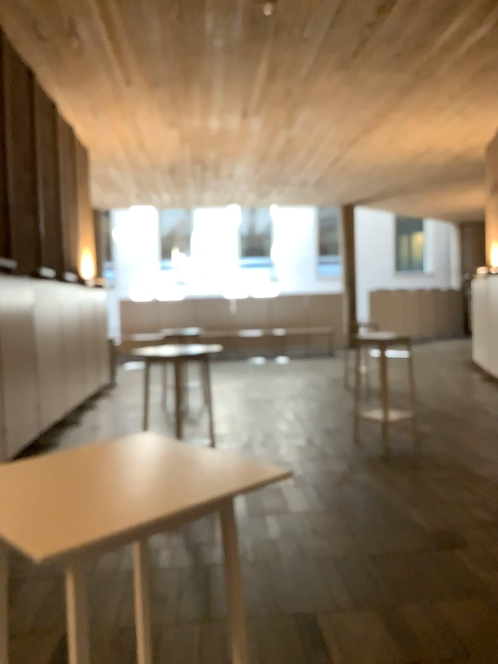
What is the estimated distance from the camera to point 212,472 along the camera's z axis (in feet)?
4.16

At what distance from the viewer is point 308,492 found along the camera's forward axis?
14.6 feet

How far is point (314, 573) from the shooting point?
3195mm

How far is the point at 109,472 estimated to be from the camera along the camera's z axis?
128 cm

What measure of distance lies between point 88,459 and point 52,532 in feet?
1.34

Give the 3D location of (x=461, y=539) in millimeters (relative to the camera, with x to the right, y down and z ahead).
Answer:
(1362, 1368, 3574)

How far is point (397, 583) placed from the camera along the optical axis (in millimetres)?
3053

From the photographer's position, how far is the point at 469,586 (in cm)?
300

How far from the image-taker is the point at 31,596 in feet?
9.96

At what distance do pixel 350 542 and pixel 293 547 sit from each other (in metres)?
0.37

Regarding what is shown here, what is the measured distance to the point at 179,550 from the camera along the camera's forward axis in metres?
3.50

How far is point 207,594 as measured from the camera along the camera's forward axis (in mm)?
2996

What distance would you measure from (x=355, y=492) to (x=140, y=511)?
3.66 m

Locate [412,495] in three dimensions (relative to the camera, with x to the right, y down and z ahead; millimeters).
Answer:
(1279, 1327, 4363)

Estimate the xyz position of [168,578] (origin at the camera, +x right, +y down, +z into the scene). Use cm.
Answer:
(-45, 143, 315)
